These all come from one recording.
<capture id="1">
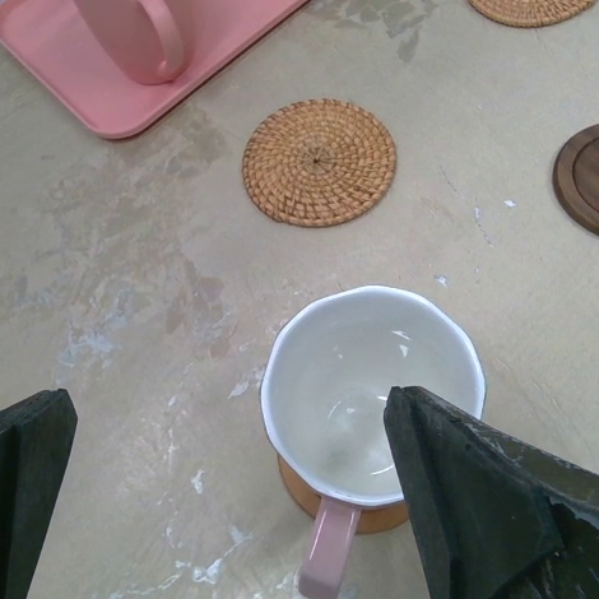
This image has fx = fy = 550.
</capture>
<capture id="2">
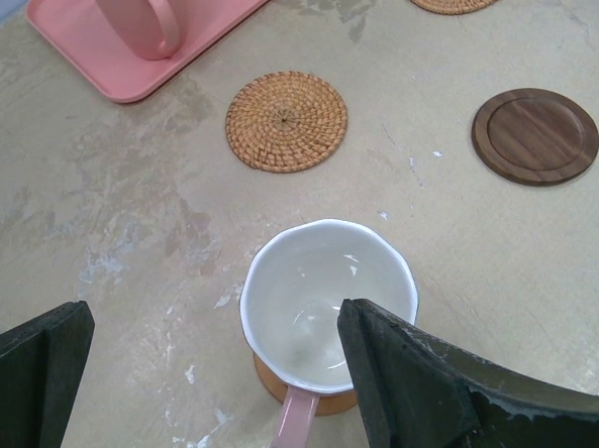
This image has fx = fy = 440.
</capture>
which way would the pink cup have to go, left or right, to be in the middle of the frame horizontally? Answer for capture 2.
Right.
